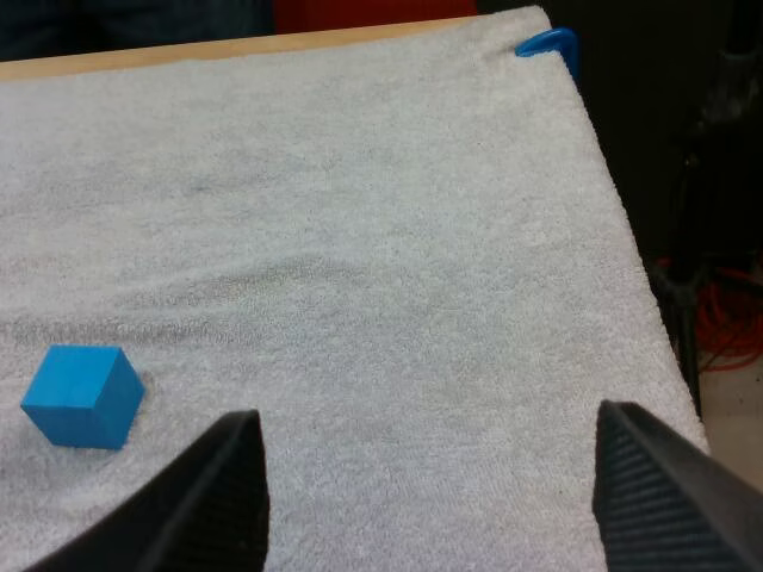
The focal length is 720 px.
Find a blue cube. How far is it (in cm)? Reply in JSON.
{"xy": [84, 396], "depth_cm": 35.9}
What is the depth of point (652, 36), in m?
0.98
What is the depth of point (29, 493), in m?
0.37
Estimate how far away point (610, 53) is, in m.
0.99
